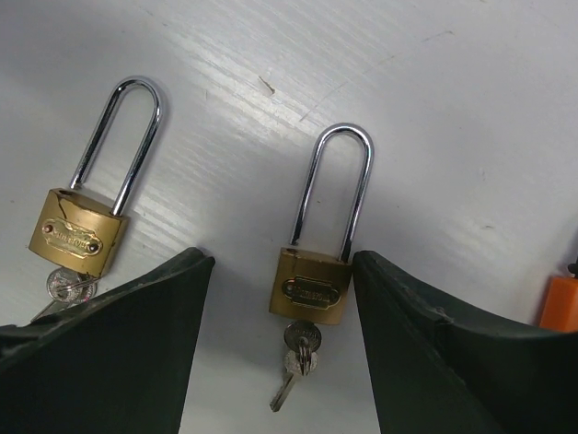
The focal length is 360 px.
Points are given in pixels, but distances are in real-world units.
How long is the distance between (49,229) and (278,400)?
4.63 inches

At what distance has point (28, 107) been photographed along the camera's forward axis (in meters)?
0.14

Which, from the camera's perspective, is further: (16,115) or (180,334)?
(16,115)

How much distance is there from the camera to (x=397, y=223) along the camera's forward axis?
151mm

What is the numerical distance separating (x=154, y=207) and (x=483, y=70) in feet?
0.47

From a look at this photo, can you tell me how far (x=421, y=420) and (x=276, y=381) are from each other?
0.09 meters

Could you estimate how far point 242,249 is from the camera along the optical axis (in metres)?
0.15

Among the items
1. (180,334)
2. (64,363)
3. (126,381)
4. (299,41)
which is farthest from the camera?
(299,41)

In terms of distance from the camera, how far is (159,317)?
0.311 ft

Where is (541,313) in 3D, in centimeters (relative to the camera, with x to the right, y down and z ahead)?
(11.0, 4.2, 15.7)

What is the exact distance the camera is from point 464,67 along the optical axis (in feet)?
0.47

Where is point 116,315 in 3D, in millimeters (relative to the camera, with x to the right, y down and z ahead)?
(-37, 21, 78)

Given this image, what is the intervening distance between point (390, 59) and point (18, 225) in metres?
0.17

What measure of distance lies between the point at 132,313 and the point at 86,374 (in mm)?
20

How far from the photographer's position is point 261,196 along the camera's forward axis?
0.15m

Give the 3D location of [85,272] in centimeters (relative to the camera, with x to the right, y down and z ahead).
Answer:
(-8.0, 2.2, 14.0)

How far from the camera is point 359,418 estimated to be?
0.535 ft

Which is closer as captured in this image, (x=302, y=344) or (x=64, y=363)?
(x=64, y=363)

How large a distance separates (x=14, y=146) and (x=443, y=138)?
17.4cm

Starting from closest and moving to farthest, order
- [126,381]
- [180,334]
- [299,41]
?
[126,381] < [180,334] < [299,41]

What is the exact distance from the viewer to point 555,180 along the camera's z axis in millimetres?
149

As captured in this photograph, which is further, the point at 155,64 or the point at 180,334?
the point at 155,64

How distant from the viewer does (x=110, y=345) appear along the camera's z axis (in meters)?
0.07
